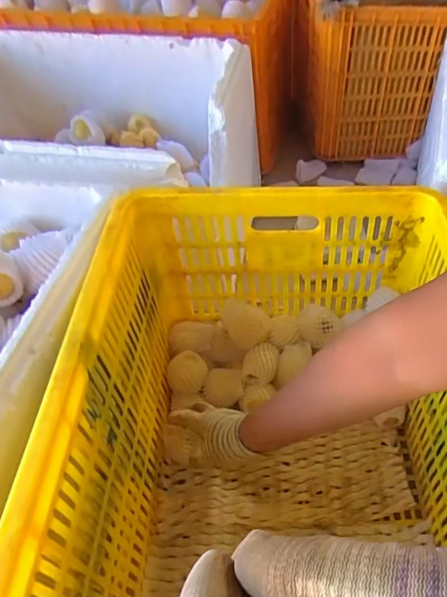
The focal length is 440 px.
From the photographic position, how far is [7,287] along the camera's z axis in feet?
1.78

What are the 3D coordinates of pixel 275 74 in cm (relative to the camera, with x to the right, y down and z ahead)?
(14.6, -52.1, 123.9)

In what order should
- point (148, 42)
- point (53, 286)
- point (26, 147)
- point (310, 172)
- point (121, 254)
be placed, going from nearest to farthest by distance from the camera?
point (53, 286), point (121, 254), point (26, 147), point (148, 42), point (310, 172)

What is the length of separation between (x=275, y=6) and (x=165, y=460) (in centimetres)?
110.0

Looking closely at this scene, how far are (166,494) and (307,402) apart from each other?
0.31m

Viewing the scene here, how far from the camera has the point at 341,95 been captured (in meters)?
1.16

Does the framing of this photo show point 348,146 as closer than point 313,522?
No

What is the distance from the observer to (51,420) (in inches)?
14.64

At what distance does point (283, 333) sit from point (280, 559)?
58.7cm

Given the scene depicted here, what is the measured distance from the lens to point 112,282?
0.54 metres

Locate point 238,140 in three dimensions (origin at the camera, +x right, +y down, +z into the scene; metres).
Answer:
(0.047, -0.324, 1.084)

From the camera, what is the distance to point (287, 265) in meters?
0.66

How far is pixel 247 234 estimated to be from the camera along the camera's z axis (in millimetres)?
645

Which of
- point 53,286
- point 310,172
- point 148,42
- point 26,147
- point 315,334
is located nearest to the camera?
point 53,286

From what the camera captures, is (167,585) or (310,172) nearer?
(167,585)

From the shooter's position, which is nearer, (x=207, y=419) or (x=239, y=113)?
(x=207, y=419)

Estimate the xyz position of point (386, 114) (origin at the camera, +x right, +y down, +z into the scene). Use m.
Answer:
(0.419, -0.442, 1.191)

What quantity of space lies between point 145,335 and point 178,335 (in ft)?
0.37

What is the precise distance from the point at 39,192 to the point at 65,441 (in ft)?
1.29

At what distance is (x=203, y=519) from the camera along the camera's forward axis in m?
0.57

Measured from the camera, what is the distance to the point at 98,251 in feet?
1.74

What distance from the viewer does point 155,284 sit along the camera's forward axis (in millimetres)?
700

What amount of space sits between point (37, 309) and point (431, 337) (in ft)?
1.22
